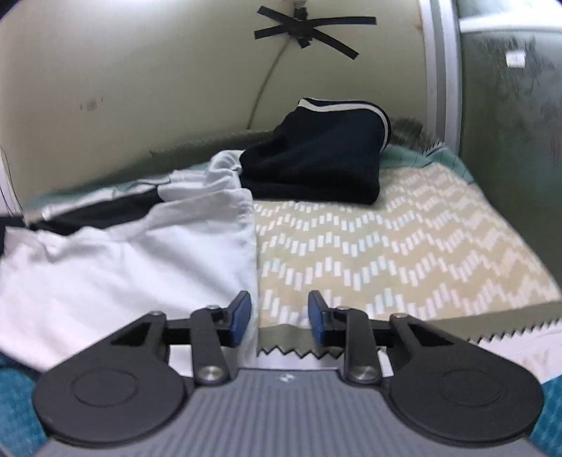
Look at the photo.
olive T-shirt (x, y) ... Not visible
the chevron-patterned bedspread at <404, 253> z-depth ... 17 centimetres
